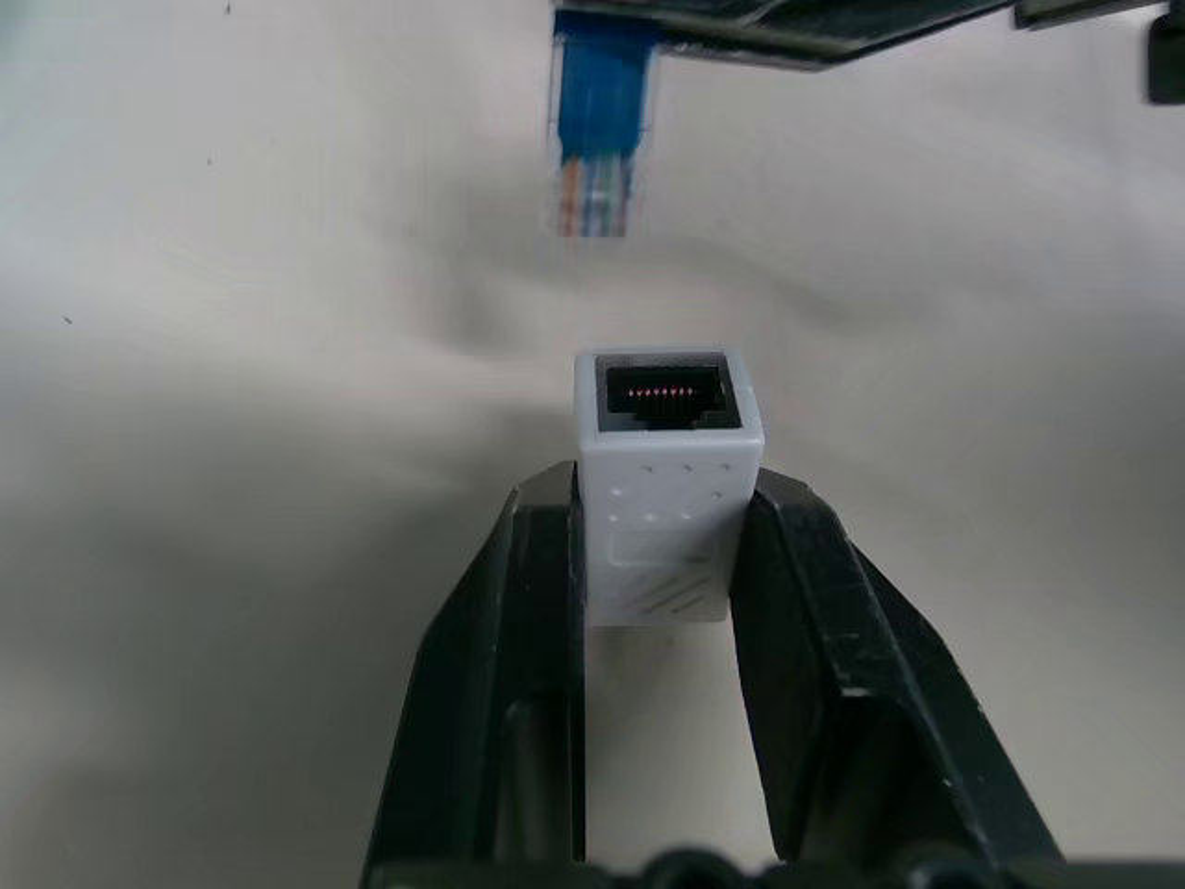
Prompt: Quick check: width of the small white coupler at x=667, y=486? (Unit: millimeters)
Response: 20 mm

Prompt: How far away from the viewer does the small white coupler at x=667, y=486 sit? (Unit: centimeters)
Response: 8.3 cm

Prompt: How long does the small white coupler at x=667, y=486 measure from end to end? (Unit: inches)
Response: 1.4 in

